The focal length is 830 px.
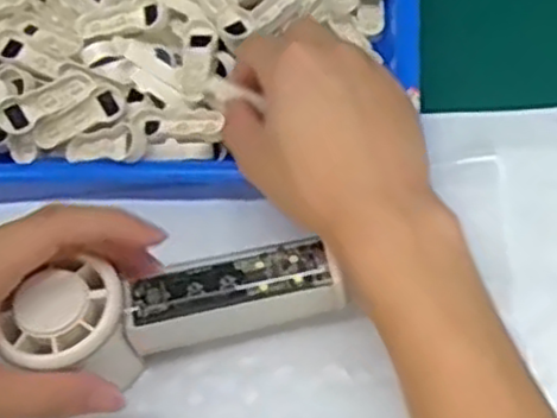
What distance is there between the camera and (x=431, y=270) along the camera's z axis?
317 millimetres

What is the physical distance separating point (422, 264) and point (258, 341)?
12.2cm

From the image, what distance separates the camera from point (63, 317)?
36.9 cm

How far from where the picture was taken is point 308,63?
0.356 m

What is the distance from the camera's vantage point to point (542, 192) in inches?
16.50

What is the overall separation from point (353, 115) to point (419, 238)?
61 mm

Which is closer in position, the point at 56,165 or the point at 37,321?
the point at 37,321

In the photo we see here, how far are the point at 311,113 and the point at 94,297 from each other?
0.408 ft

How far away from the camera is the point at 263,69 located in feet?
1.252

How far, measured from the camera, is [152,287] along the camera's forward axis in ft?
1.275

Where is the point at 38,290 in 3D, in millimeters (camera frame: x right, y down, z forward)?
(-102, 37, 376)

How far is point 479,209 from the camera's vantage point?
0.414m

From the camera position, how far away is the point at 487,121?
439 millimetres

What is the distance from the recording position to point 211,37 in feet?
1.542

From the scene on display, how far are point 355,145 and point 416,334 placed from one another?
0.272 feet

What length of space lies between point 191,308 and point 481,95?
0.193m

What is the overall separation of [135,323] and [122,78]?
0.155 m

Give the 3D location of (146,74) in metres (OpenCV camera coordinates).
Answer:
(-0.069, -0.072, 0.468)

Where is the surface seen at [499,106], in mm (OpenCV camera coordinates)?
(121, -55, 442)
